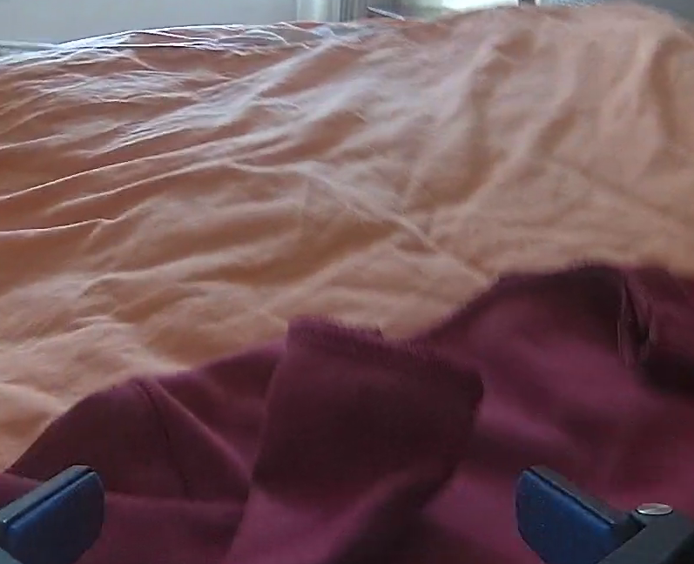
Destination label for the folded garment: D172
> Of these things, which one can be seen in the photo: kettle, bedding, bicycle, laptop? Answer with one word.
Bedding
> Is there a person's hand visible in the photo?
No, there isn't one.
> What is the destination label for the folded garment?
D172
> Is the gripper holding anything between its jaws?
No, its jaws are open and not gripping anything, though there is dark red fabric just beneath them.
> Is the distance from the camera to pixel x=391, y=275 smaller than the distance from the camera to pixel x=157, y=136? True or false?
true
